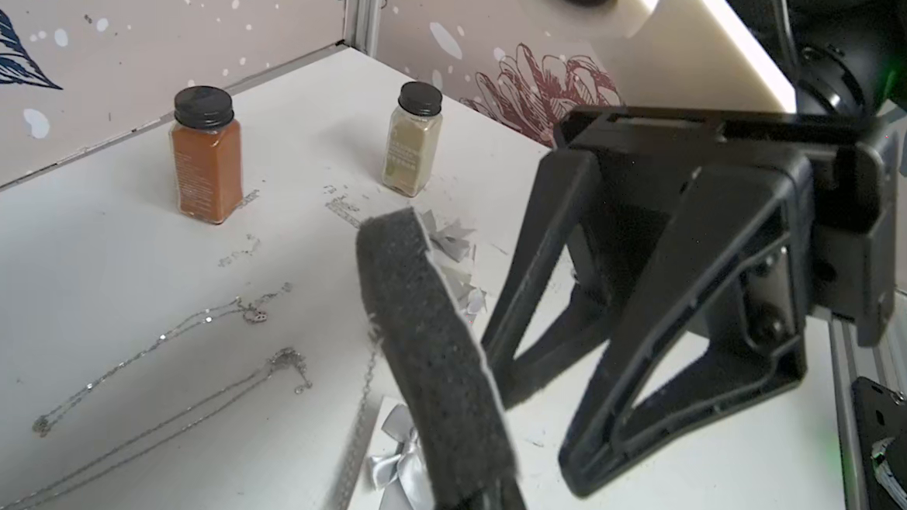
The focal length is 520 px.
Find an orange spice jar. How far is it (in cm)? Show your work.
Position in the image: (207, 130)
Endpoints: (204, 86), (208, 221)
Size in the image = √((208 − 204)² + (221 − 86)²) = 135 px
Actual size ≈ 11.0 cm
Depth = focal length × actual size / size in the image = 520 × 11.0 / 135 = 42.4 cm
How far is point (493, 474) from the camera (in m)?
0.080
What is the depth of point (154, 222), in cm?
45.2
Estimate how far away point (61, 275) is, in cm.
39.3
